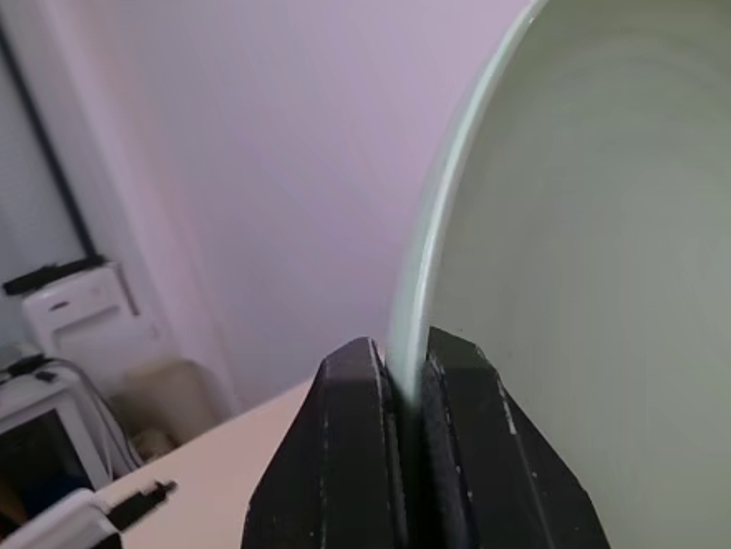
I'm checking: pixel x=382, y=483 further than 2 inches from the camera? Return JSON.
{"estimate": true}
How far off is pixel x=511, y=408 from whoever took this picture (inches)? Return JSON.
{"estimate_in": 2.8}
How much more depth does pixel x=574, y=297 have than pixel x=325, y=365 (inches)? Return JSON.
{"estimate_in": 2.1}
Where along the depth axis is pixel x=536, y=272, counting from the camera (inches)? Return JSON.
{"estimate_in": 5.0}
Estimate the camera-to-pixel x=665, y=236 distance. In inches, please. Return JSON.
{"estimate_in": 5.8}
